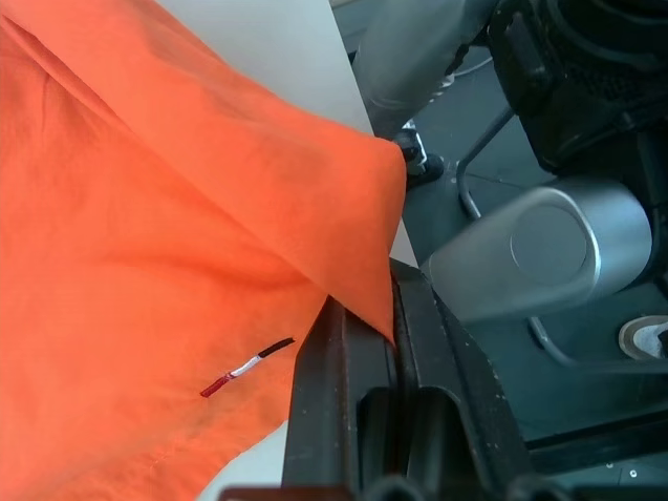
What depth does the camera see the surface at (x=600, y=196) at?
about 283 mm

I need to know which of the surface at (x=17, y=366) and the surface at (x=535, y=242) is farther from the camera.
the surface at (x=535, y=242)

Depth ordering question: the surface at (x=307, y=251) in front of the surface at (x=115, y=460) relative to the camera? Write 1 for yes and 0 for no.
1

Range to the surface at (x=127, y=487)?
about 153 mm

